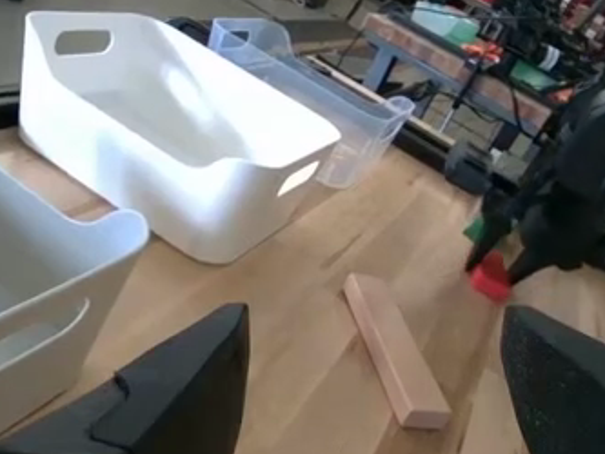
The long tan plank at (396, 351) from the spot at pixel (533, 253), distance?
0.174 metres.

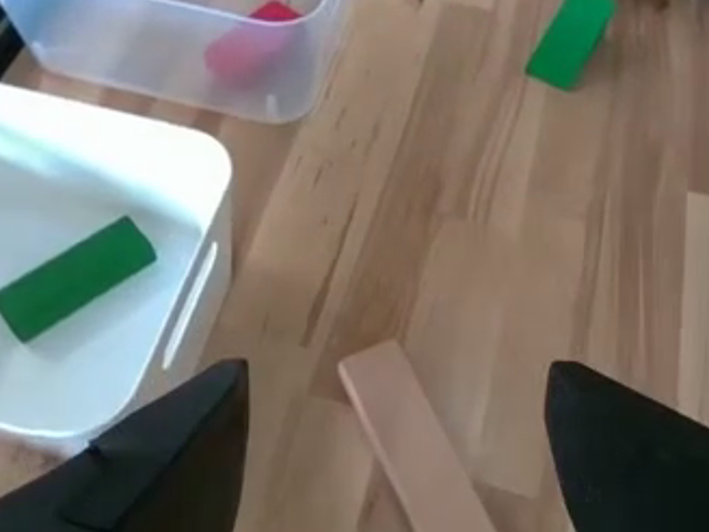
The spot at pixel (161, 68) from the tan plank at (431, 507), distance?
0.270 metres.

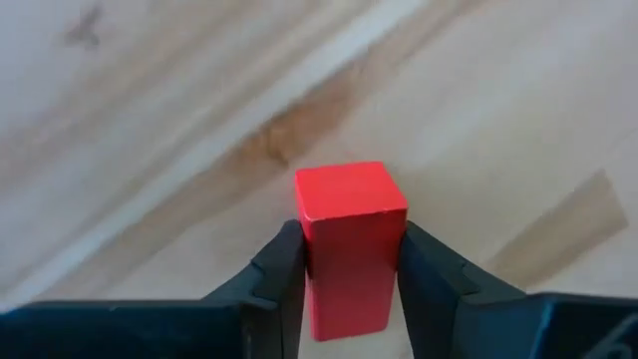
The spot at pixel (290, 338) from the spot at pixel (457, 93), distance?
0.097 metres.

